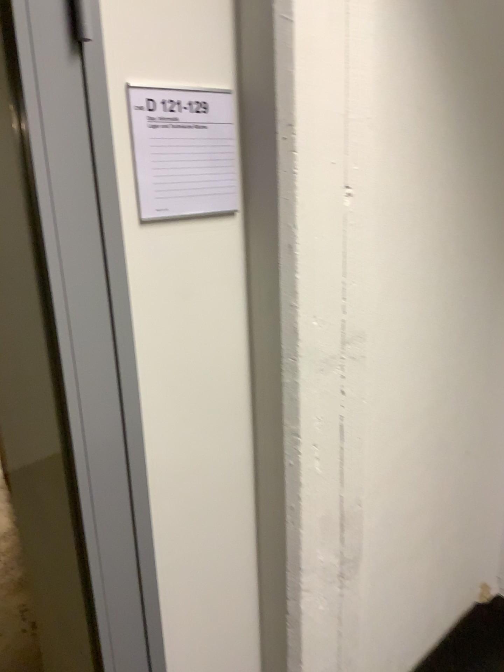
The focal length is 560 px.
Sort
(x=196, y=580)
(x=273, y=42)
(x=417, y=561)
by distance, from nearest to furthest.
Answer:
(x=273, y=42) → (x=196, y=580) → (x=417, y=561)

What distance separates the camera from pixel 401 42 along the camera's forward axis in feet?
3.86

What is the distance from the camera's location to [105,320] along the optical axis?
94 cm

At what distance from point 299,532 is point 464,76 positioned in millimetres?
1159

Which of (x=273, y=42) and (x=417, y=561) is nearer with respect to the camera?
(x=273, y=42)

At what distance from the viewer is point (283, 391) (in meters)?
1.13

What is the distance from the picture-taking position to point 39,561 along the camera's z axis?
1.74 meters

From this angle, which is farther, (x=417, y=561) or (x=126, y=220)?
(x=417, y=561)

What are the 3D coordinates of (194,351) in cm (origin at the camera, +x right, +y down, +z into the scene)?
(-11, 5, 109)

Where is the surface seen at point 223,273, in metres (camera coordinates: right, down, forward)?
(-0.05, -0.11, 1.10)

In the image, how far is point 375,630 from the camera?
1.59m

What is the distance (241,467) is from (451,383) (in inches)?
29.1

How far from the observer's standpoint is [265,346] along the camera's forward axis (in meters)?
1.14

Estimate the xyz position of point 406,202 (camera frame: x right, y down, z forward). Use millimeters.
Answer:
(365, -296, 1306)

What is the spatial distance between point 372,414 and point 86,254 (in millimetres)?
808

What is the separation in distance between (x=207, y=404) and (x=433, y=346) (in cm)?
70

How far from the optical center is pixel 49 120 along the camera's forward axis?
0.82 m

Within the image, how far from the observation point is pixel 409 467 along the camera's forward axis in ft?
5.13

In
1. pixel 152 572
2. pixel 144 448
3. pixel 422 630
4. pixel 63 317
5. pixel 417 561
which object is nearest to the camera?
pixel 63 317

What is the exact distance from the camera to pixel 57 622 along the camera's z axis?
168cm

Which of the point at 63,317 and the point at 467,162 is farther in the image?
the point at 467,162

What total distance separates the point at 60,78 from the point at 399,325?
3.04 feet

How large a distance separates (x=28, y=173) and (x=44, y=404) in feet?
2.27
